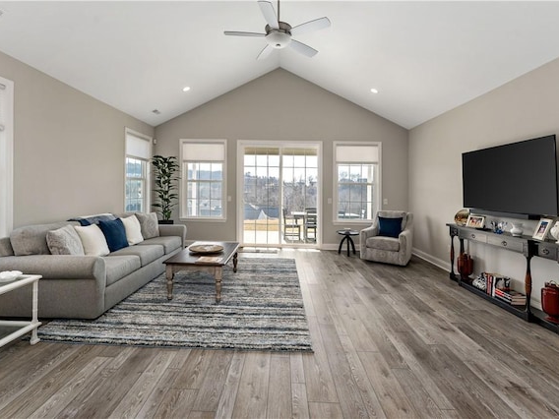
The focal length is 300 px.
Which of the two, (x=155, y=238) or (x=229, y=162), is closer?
(x=155, y=238)

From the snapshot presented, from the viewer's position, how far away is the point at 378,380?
2039 millimetres

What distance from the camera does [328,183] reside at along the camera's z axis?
22.6ft

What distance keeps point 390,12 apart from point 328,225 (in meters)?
4.29

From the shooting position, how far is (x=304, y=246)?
7029 mm

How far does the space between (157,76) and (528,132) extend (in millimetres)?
5255

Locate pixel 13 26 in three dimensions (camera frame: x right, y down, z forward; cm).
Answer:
(-264, -182, 299)

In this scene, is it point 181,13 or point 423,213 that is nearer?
point 181,13

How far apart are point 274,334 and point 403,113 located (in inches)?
208

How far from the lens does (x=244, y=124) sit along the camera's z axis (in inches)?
271

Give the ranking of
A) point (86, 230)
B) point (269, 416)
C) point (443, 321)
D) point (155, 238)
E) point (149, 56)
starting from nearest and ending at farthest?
point (269, 416) → point (443, 321) → point (86, 230) → point (149, 56) → point (155, 238)

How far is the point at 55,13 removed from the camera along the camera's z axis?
3.06 m

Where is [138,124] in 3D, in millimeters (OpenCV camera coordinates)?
(-2910, -1756, 6201)

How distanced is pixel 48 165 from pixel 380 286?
4664 mm

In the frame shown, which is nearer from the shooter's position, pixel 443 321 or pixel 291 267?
pixel 443 321

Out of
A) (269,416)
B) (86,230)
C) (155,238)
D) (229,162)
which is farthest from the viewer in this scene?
(229,162)

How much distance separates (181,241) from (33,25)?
349 cm

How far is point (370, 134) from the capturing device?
6.83 m

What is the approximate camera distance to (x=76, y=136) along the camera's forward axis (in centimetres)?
439

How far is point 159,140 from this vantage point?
22.7ft

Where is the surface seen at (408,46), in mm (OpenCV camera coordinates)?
(1739, -2189, 4029)

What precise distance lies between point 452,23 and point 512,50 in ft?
2.35

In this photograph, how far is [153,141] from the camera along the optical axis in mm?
6842
